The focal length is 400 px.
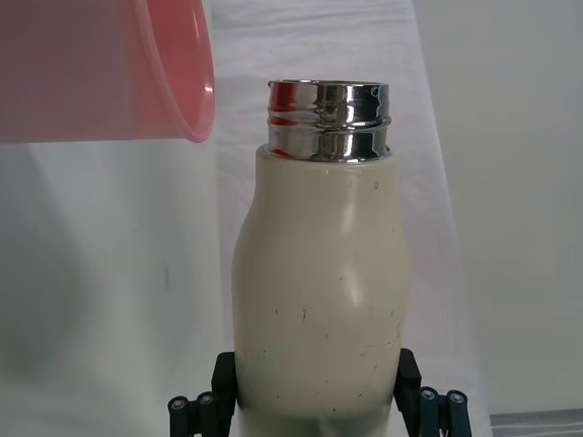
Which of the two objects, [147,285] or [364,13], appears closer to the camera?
[147,285]

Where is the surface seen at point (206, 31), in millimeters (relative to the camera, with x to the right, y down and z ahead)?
(-32, -71, 155)

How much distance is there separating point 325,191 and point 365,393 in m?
0.078

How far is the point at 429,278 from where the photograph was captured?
1.665 ft

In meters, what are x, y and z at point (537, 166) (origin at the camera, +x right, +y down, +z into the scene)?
(0.424, -0.089, 0.676)

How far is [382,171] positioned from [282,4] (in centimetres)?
61.0

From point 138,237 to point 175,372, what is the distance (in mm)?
113

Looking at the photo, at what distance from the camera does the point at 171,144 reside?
14.07 inches

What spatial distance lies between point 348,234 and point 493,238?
65.9 centimetres

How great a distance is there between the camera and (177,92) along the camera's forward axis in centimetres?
15.1

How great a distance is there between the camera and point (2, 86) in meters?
0.107

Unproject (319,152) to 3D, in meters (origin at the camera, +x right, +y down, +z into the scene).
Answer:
(0.009, -0.020, 0.121)

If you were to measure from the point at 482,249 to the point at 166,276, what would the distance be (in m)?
0.585

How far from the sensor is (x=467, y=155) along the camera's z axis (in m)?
0.693

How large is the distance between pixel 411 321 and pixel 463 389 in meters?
0.101

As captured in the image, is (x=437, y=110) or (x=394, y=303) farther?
(x=437, y=110)

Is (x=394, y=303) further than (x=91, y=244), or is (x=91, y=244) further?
(x=91, y=244)

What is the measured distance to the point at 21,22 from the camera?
0.097m

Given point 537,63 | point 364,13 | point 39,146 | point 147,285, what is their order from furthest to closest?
point 537,63 → point 364,13 → point 147,285 → point 39,146

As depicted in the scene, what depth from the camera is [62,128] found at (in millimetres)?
121

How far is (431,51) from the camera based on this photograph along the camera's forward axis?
26.67 inches

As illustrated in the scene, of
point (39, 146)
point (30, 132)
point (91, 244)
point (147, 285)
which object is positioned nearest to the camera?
point (30, 132)

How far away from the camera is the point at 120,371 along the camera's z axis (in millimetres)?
223
